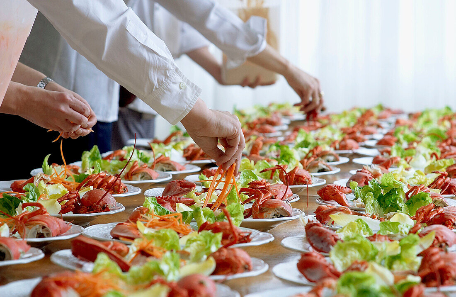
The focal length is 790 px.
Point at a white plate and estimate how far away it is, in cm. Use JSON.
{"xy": [89, 266], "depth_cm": 96.0}
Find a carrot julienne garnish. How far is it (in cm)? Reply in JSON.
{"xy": [166, 222], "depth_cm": 108.3}
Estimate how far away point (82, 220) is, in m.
1.180
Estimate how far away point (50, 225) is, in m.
1.055
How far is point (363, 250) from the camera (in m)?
0.968
